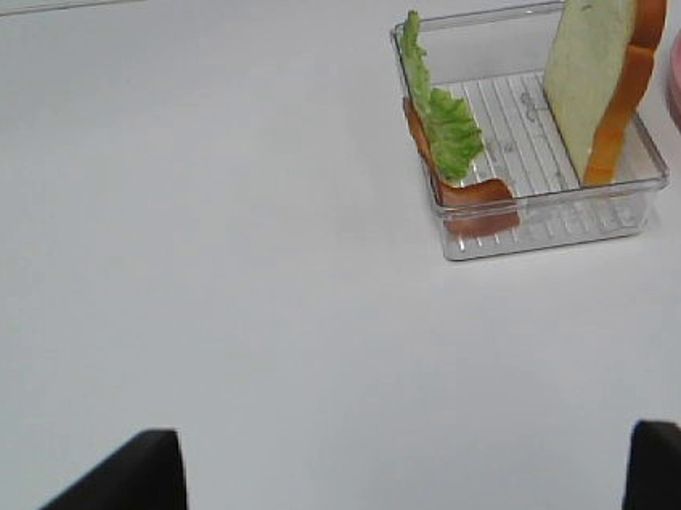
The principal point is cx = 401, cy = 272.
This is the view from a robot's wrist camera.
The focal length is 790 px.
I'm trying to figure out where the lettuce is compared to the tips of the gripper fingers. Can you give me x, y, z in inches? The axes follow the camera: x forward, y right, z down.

(16.8, 1.4, -5.1)

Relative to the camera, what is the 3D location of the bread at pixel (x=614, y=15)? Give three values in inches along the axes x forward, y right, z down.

(17.6, 4.7, -5.7)

